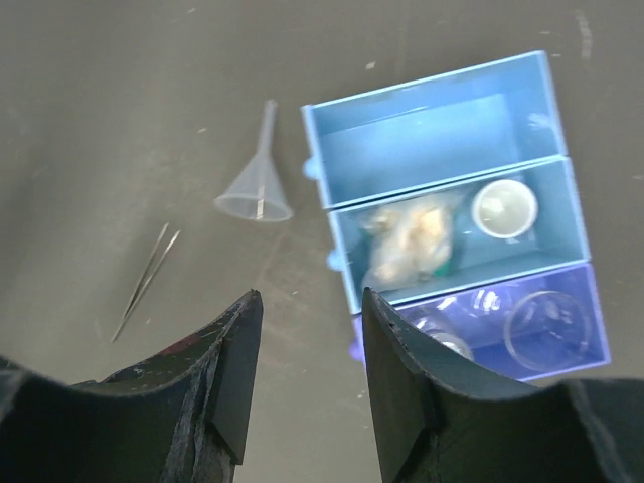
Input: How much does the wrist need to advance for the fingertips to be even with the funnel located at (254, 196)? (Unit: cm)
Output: Close to 18.3 cm.
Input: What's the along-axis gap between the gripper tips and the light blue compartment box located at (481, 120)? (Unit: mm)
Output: Approx. 218 mm.
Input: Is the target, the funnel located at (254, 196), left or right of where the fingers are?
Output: Left for the funnel located at (254, 196).
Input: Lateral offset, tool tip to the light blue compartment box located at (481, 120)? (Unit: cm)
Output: 14.1 cm right to line up with the light blue compartment box located at (481, 120).
